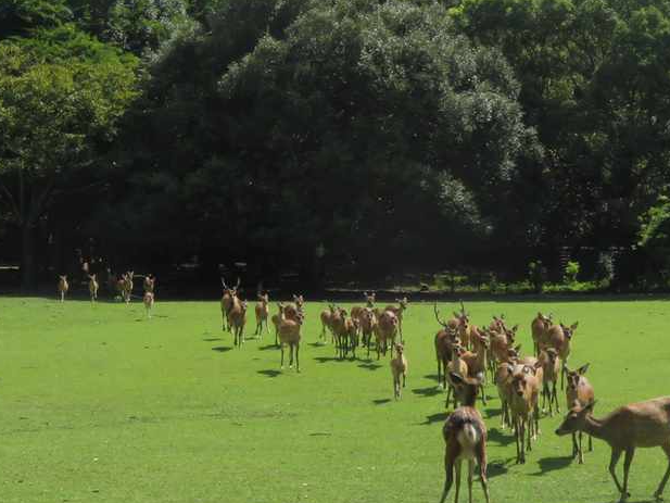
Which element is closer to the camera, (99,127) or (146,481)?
(146,481)

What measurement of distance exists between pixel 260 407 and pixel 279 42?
31.3 metres

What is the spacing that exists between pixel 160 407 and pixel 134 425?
1.63 meters

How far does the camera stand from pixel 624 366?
76.3 ft

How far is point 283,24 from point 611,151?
13486 mm

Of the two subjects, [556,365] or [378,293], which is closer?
[556,365]

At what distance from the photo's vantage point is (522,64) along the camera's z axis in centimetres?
5518

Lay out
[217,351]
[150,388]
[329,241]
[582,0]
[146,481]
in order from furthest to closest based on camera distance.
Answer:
[582,0] → [329,241] → [217,351] → [150,388] → [146,481]

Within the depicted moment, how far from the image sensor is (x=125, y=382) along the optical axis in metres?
22.1

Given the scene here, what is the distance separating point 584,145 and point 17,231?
2626cm

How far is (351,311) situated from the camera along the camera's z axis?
2803cm

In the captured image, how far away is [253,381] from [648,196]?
33.9m

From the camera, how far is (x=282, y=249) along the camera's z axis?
49.5 meters

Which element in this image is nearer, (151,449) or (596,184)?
(151,449)

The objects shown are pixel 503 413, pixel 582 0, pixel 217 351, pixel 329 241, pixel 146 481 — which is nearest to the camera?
pixel 146 481

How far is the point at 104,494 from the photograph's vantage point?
12994mm

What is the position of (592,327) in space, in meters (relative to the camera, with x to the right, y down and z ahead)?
(5.91, 1.75, 31.70)

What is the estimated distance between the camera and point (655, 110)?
52.6 meters

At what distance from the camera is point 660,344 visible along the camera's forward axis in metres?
27.0

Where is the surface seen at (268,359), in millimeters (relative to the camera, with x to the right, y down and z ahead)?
(-1200, 1958, 25758)

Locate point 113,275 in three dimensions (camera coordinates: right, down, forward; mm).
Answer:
(-8557, 890, 54706)

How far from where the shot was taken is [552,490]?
13.1 meters

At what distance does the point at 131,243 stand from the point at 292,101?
26.2 ft
